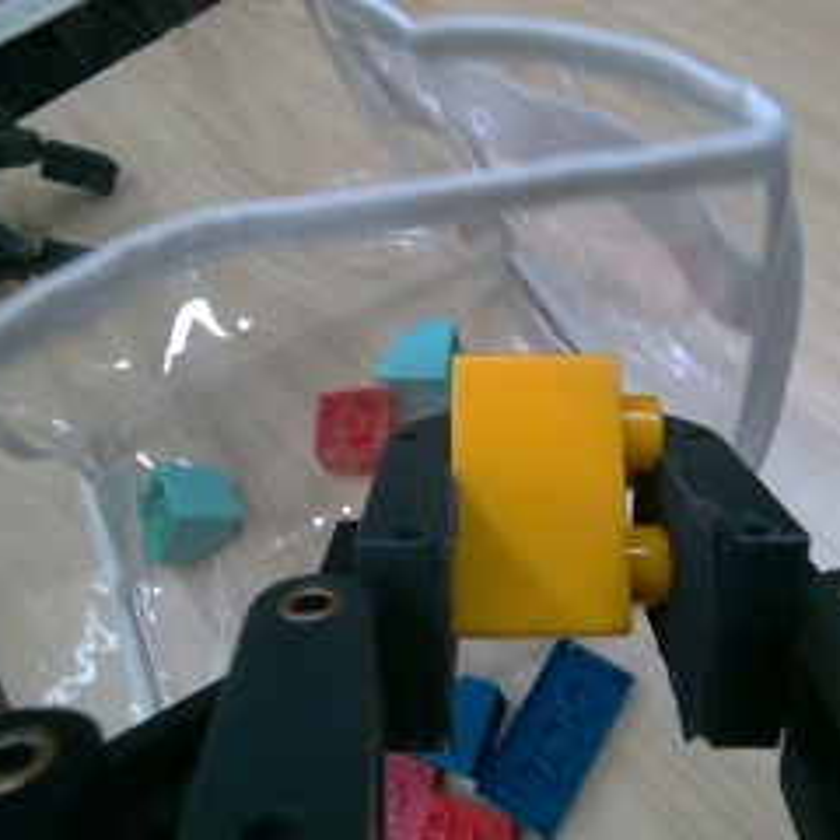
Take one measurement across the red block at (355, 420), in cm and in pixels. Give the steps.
Physical span ~ 3.8 cm
Endpoints: (355, 390), (355, 474)
Apparent span = 474 - 390 = 84 px
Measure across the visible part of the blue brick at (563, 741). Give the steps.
Physical span ~ 3.1 cm
Endpoints: (515, 714), (594, 759)
Apparent span = sqrt((594 - 515)**2 + (759 - 714)**2) = 91 px
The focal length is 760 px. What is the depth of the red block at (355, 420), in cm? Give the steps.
Distance = focal length * physical span / apparent span = 760 * 3.8 / 84 = 34.4 cm
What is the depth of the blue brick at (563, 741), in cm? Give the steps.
Distance = focal length * physical span / apparent span = 760 * 3.1 / 91 = 25.9 cm
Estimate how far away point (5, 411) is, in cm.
30.4
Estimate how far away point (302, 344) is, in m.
0.388
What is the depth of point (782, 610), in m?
0.074
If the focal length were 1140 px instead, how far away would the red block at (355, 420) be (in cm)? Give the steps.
Distance = focal length * physical span / apparent span = 1140 * 3.8 / 84 = 51.6 cm
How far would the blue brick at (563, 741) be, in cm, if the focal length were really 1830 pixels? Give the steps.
Distance = focal length * physical span / apparent span = 1830 * 3.1 / 91 = 62.3 cm
